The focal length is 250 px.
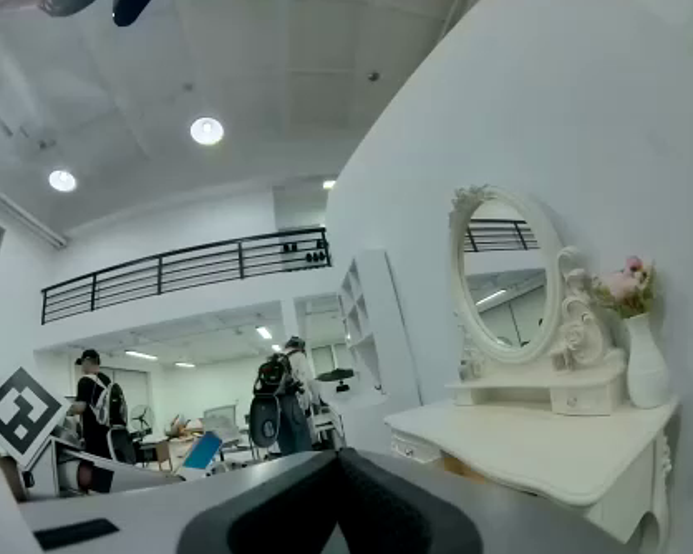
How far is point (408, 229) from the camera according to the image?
1607mm

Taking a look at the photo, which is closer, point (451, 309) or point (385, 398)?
point (451, 309)

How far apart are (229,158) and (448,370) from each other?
4.97 m

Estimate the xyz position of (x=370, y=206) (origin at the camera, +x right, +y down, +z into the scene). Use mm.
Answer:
(210, -624, 2224)

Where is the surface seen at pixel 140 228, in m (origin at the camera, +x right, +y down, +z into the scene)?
(-4.121, -1.159, 4.270)

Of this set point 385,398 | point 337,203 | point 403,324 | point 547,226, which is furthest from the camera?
point 337,203

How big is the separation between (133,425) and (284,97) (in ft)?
26.47

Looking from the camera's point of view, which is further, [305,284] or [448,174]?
[305,284]

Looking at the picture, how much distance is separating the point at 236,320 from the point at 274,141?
3.34 m

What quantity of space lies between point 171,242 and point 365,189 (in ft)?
12.90

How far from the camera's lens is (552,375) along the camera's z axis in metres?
0.56

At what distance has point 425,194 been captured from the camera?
1.37 m

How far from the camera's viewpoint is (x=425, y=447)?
26.52 inches

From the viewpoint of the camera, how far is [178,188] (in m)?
4.43

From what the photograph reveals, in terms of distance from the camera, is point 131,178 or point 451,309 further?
point 131,178

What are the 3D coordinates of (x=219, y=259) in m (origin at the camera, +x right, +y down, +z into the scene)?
(-2.136, -0.348, 4.020)

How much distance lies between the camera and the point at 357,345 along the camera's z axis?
2225 mm

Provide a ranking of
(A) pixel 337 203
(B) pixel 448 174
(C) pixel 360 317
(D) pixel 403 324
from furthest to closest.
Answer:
(A) pixel 337 203 → (C) pixel 360 317 → (D) pixel 403 324 → (B) pixel 448 174

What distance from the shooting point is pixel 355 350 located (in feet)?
7.64

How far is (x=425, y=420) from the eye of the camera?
0.82m

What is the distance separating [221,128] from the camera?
12.598 feet

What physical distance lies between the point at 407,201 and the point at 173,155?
461.0 centimetres

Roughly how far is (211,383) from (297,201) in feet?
15.51
